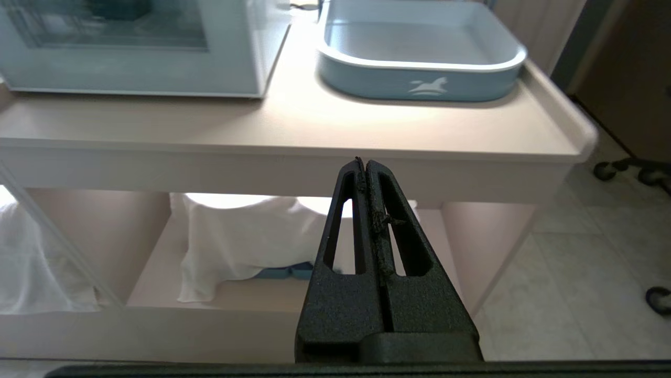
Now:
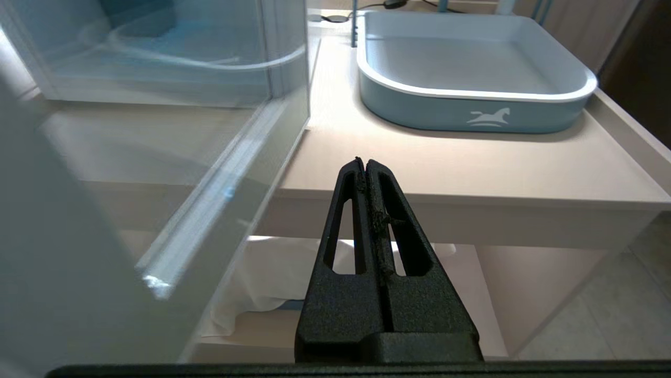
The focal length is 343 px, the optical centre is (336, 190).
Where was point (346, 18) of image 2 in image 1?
[317, 6]
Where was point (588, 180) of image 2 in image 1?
[511, 138]
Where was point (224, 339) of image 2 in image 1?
[204, 304]
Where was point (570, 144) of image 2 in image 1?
[502, 109]
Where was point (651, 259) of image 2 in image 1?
[619, 237]
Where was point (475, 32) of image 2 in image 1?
[433, 17]
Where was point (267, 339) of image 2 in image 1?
[247, 305]
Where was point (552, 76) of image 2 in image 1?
[495, 54]
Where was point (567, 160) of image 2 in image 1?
[496, 122]
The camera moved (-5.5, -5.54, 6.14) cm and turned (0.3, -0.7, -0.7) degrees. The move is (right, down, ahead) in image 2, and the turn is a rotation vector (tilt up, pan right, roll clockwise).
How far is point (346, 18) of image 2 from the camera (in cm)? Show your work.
Same point in image 1: (317, 6)
Lens distortion: small
Corrected for the turn = (317, 6) rotated by (-0.3, 0.7, 0.7) degrees = (323, 8)
Disparity in x = 323 − 346 = -23 px
Pixels from centre = 323 − 336 = -13 px
Depth = (focal length × move right − pixels from centre × move ahead) / disparity = (343 × (-5.5) − (-13) × 6.14) / (-23) = (-1886.5 − (-79.82)) / (-23) = -1806.68 / (-23) = 78.6 cm
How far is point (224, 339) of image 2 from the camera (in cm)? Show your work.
Same point in image 1: (204, 304)
Lens distortion: small
Corrected for the turn = (204, 304) rotated by (-0.3, 0.7, 0.7) degrees = (207, 304)
Disparity in y = 304 − 339 = -35 px
Pixels from centre = 304 − 190 = 114 px
Depth = (focal length × move down − pixels from centre × move ahead) / disparity = (343 × (-5.54) − 114 × 6.14) / (-35) = (-1900.22 − 699.96) / (-35) = -2600.18 / (-35) = 74.3 cm
